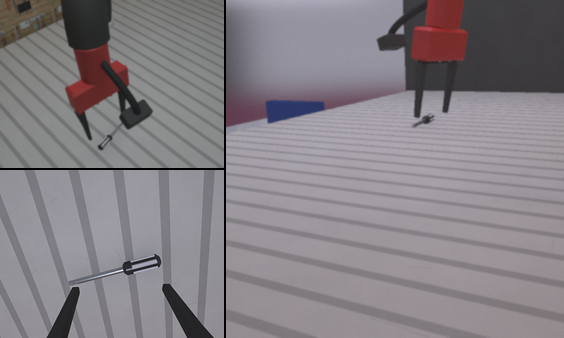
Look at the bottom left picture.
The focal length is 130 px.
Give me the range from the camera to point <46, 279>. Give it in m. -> 0.159 metres
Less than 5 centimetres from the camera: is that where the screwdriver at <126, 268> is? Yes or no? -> no
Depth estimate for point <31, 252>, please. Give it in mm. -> 148 millimetres
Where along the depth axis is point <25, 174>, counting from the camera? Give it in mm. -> 124 millimetres
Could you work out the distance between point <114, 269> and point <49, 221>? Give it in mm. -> 88 millimetres
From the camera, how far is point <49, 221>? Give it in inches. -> 5.4 inches
